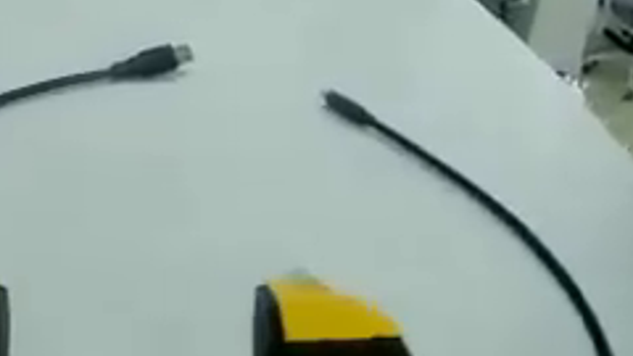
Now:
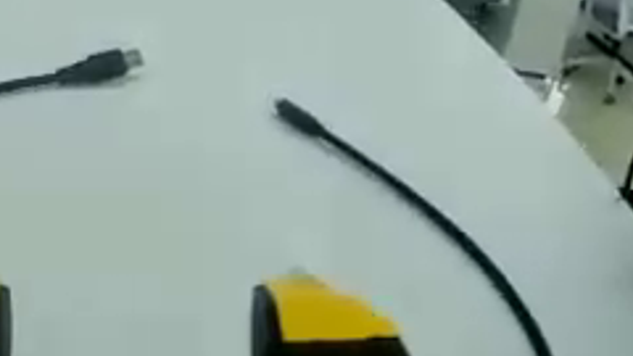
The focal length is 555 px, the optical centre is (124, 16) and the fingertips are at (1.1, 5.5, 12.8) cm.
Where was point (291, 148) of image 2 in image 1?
[338, 139]
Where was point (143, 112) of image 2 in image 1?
[192, 105]
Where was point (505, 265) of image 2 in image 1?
[548, 241]
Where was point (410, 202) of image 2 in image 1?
[460, 187]
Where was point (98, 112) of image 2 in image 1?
[149, 106]
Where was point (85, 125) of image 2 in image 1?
[135, 119]
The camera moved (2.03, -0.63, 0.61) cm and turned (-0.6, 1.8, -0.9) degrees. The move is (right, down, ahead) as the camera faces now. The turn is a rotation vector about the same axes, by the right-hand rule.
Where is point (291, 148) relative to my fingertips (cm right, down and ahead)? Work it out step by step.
In image 1: (338, 139)
Lens distortion: too large to triangulate
Depth by eye ≈ 28.4 cm
Right of the camera ≈ 9.0 cm
Down from the camera ≈ 7.1 cm
Offset = (right, down, depth) - fingertips = (9.0, 7.1, 28.4) - (1.1, 5.5, 12.8) = (7.9, 1.6, 15.6) cm
Would the fingertips close on that exact spot? no
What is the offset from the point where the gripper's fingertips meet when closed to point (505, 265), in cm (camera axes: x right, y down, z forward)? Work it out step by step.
In image 1: (548, 241)
Lens distortion: too large to triangulate
Depth by eye ≈ 19.5 cm
Right of the camera ≈ 17.8 cm
Down from the camera ≈ 11.6 cm
Offset = (right, down, depth) - fingertips = (17.8, 11.6, 19.5) - (1.1, 5.5, 12.8) = (16.7, 6.1, 6.7) cm
Would the fingertips close on that exact spot? no
